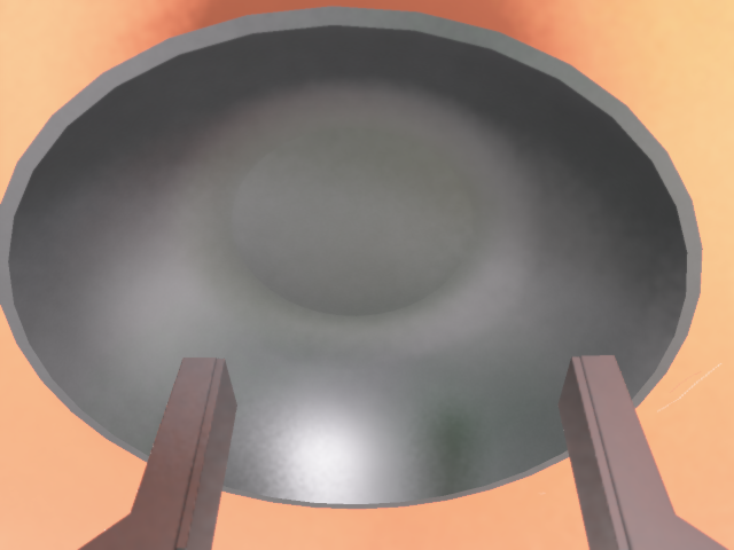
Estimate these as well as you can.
(1) Estimate how far from the lens the bowl at column 348, row 250 is. (Unit: cm) Digits only.
Solution: 19.3
(2) Tell me the distance from the viewpoint to the surface at column 270, row 317. (Unit: cm) Digits only.
Solution: 21.0
(3) What's the depth to the surface at column 653, row 505 in cm? Digits only.
Solution: 10.2
(4) Work out how far the surface at column 57, row 549 is from the camera's viewpoint. (Unit: cm) Digits only.
Solution: 32.2
